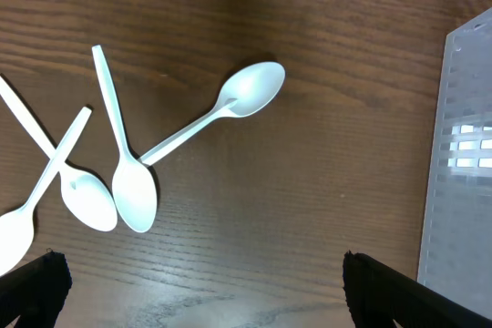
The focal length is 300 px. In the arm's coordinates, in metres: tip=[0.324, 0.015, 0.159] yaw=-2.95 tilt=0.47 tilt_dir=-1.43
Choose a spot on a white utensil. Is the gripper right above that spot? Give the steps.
White utensil: pixel (6, 240)
Where the gripper would land: (196, 204)
Error right in the picture ≈ -0.165 m
Error up in the picture ≈ -0.033 m
Picture right, in the arm's axes = (cos(yaw), sin(yaw)) = (cos(-2.95), sin(-2.95)) = (-0.982, -0.190)
Picture up, in the arm's axes = (-sin(yaw), cos(yaw)) = (0.190, -0.982)
Move = error right × picture right + error up × picture up = -0.165 × (-0.982, -0.190) + (-0.033) × (0.190, -0.982) = (0.156, 0.064) m
Target = tip + move = (0.324, 0.015) + (0.156, 0.064) = (0.480, 0.079) m
Length of the move = √(0.156² + 0.064²) = 0.169 m
Lined up (within 0.02 m)? 0.169 ≥ 0.02, so no
